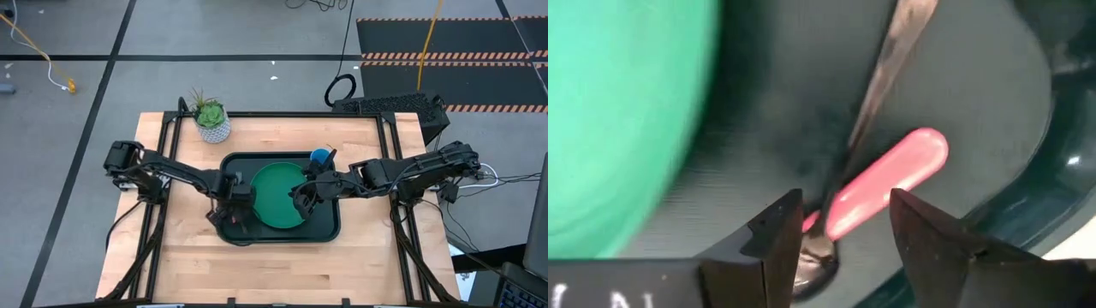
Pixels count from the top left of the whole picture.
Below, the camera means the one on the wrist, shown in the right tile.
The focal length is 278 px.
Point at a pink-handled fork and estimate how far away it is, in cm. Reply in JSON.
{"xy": [886, 179], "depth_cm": 12.2}
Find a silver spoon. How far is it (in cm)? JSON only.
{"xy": [886, 60], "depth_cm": 11.8}
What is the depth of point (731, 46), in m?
0.116
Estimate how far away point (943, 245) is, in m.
0.070
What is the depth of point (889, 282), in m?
0.139
